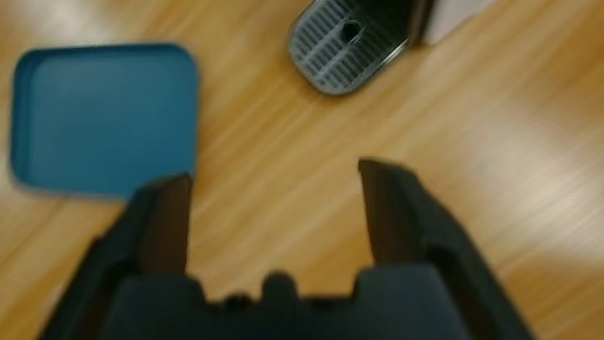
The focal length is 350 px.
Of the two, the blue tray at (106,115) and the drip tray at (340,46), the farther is the blue tray.
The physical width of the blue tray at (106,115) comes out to 6.4 in.
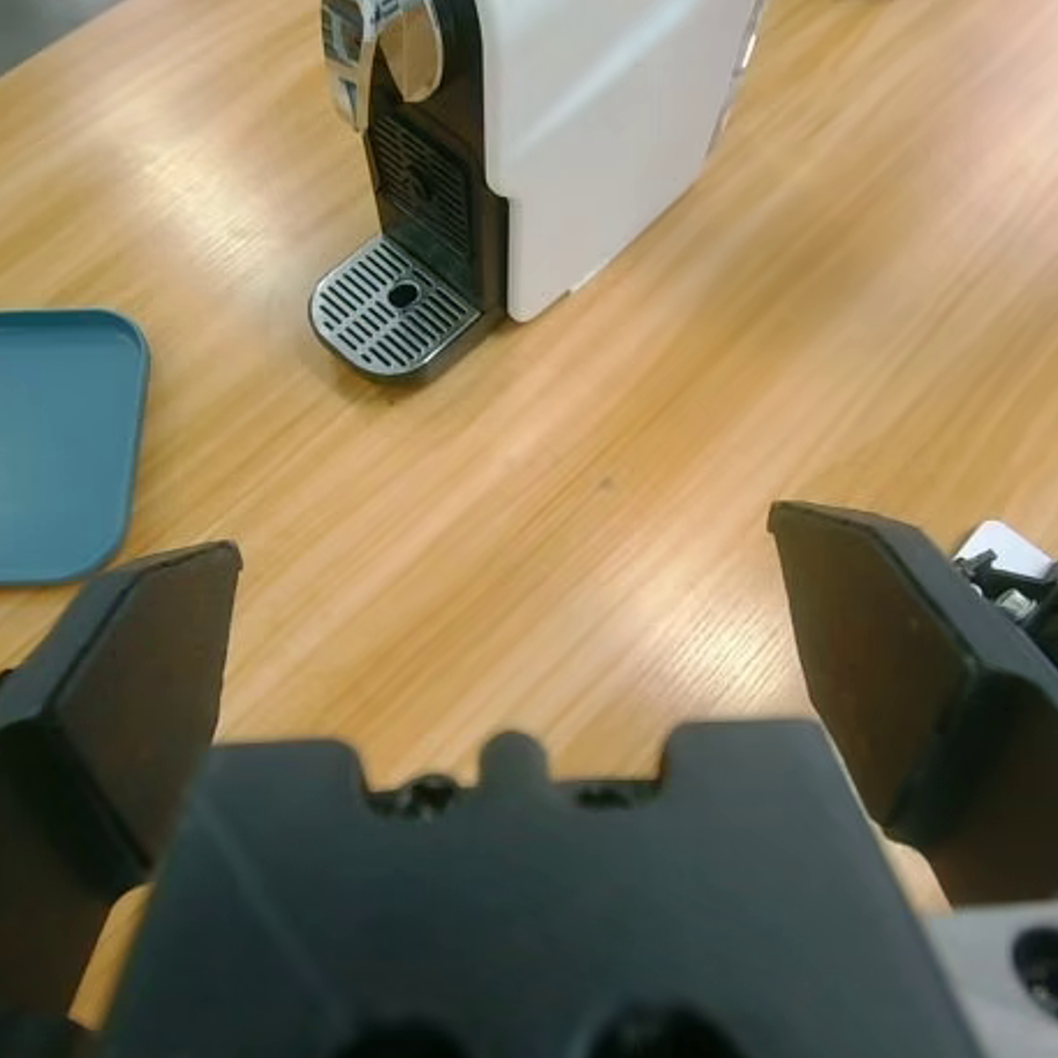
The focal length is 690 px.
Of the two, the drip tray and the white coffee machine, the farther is the drip tray.
